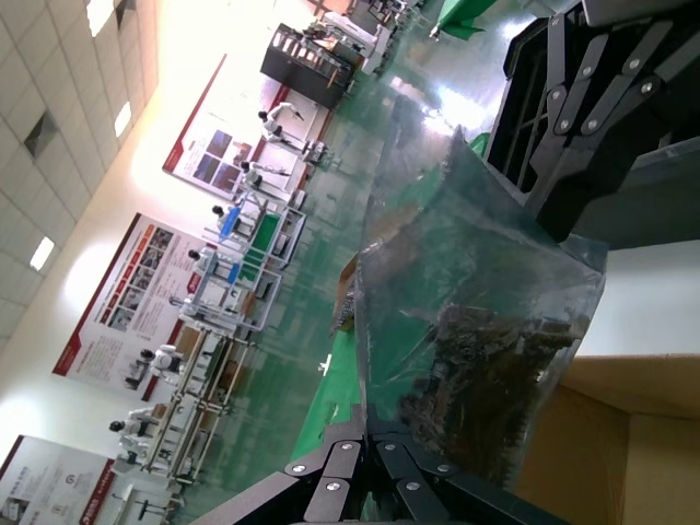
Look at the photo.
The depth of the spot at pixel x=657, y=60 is 0.188 meters.
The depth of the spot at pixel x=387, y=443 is 0.133 meters.
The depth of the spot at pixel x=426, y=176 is 0.179 meters.
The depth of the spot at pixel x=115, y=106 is 6.175 meters.
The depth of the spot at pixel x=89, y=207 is 6.675 meters.
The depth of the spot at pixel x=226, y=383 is 6.099 meters.
